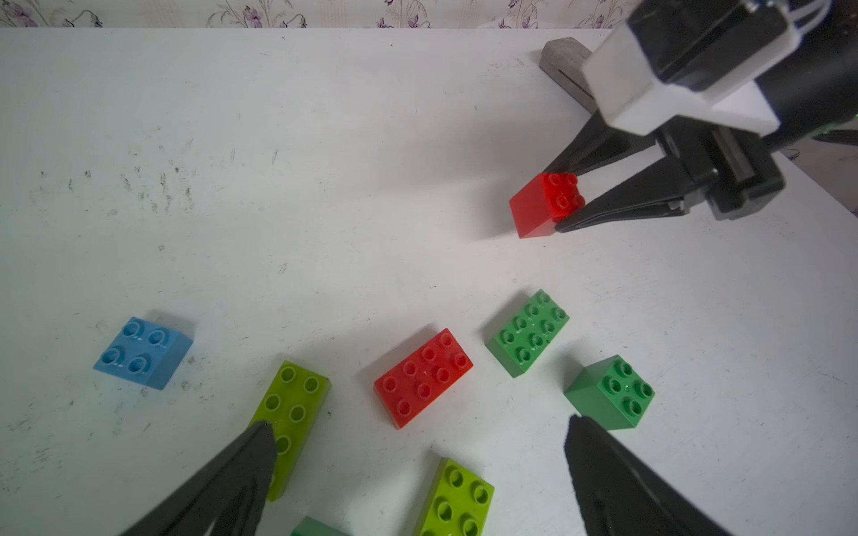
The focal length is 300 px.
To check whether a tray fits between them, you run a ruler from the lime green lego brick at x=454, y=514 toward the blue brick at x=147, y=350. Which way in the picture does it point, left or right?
left
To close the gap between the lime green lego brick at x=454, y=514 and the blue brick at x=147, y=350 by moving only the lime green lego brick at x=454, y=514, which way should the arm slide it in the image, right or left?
left
